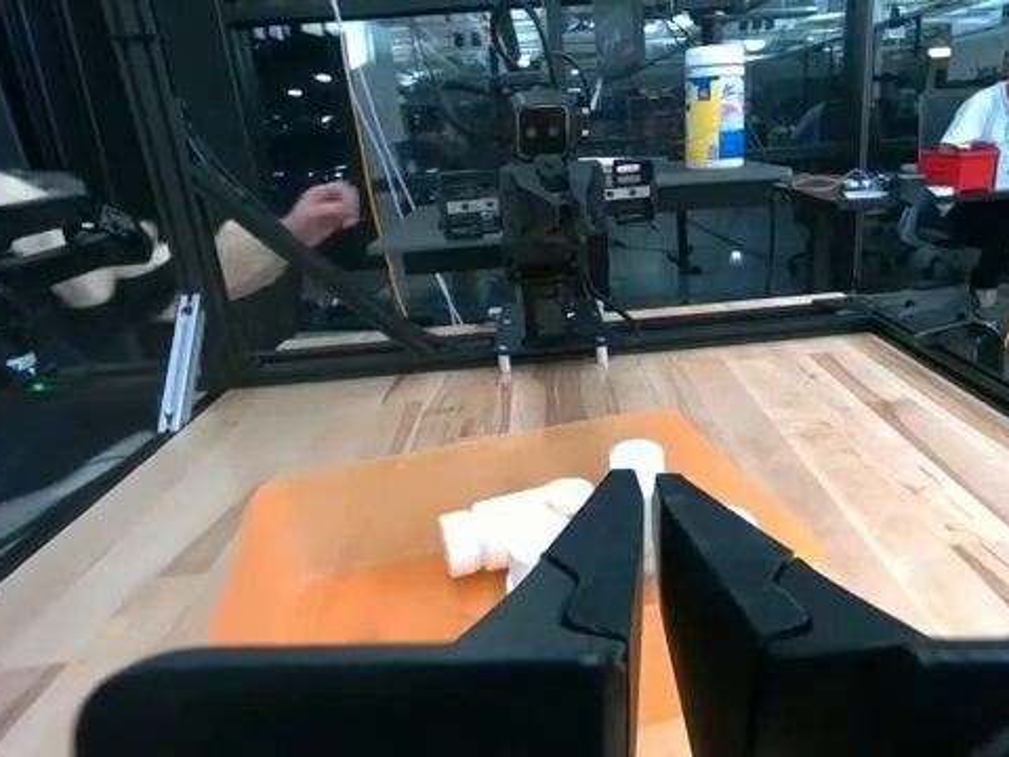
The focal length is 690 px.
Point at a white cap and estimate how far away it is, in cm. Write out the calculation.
Position in the image: (463, 549)
Edge pixels: (457, 511), (467, 575)
Size in the image = √((467 − 457)² + (575 − 511)²) = 65 px
Physical size ≈ 3.6 cm
Distance from the camera = focal length × physical size / size in the image = 690 × 3.6 / 65 = 38.2 cm
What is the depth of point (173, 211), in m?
0.659
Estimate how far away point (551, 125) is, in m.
0.568
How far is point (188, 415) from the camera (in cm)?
66.0
